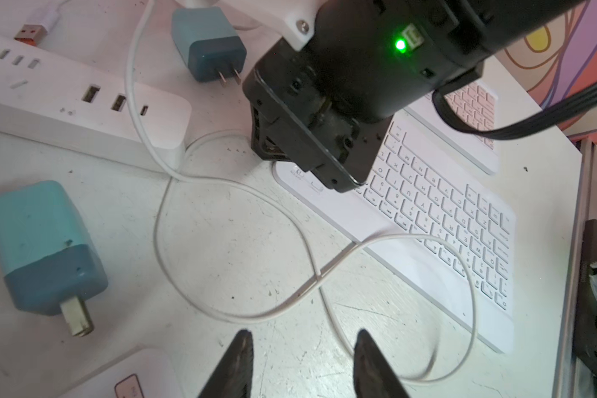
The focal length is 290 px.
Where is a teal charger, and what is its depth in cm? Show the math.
Position in the image: (50, 261)
Edges: (23, 188), (75, 334)
Apparent span = sqrt((75 - 23)^2 + (334 - 188)^2) = 155 px
True span ≈ 6.1 cm
Distance from the camera = focal length * true span / apparent span = 290 * 6.1 / 155 = 11.4 cm
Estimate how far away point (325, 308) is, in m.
0.19
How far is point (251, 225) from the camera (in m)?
0.19
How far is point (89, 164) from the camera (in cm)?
16.8
